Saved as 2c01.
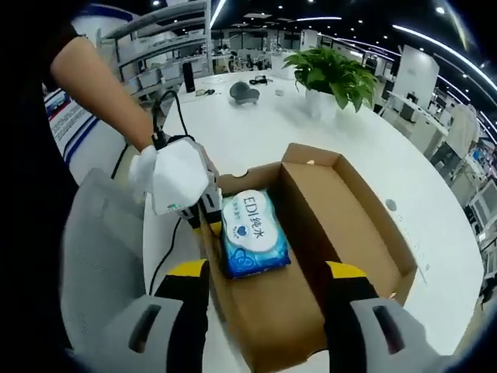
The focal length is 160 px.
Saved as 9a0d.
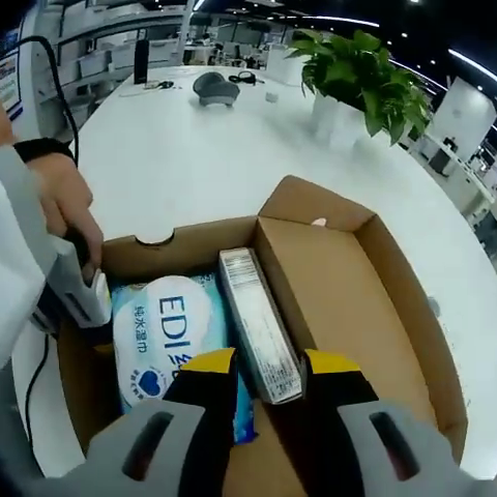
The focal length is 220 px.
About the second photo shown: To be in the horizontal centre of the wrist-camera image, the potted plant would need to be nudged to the left.
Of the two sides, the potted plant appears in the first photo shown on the right.
